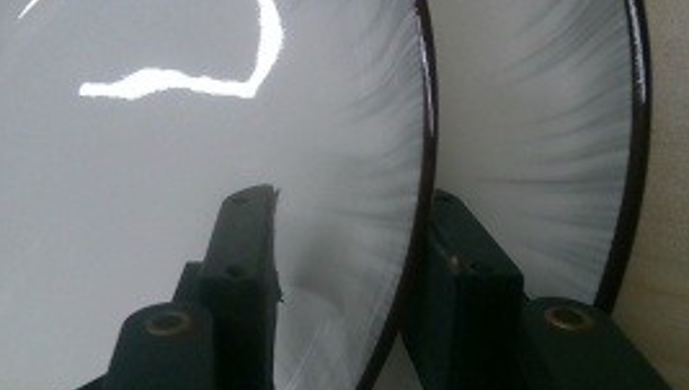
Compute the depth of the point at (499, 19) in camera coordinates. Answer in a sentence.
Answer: It's about 102 millimeters away.
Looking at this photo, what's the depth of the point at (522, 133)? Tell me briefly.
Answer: Close to 99 millimeters.
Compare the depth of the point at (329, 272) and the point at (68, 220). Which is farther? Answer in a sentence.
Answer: That's the point at (68, 220).
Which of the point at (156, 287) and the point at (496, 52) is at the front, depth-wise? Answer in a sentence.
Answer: The point at (496, 52) is closer to the camera.
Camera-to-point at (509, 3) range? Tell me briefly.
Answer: Close to 101 millimeters.
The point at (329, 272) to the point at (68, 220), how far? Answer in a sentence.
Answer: My estimate is 102 millimeters.
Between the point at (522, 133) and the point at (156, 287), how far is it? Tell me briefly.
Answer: roughly 103 millimeters
